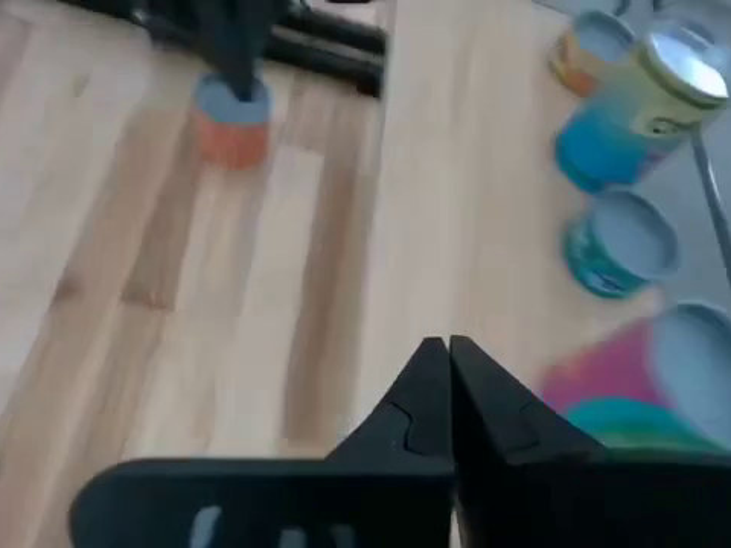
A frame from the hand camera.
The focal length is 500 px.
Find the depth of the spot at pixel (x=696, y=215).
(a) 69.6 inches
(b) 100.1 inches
a
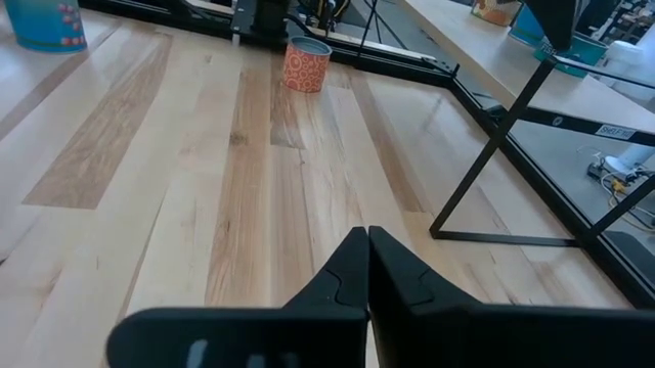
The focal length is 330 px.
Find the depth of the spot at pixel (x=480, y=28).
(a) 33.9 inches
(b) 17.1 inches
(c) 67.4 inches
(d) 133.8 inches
b
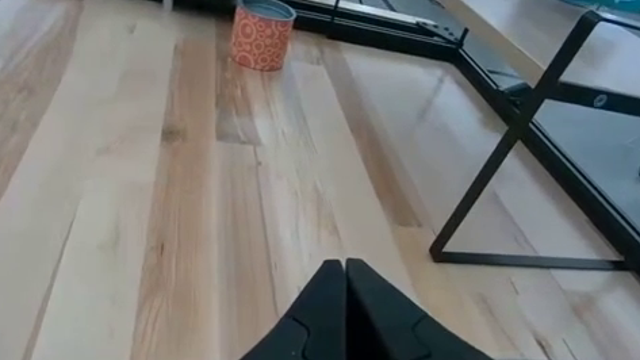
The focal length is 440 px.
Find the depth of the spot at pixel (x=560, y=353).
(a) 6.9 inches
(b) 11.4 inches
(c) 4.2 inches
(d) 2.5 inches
b
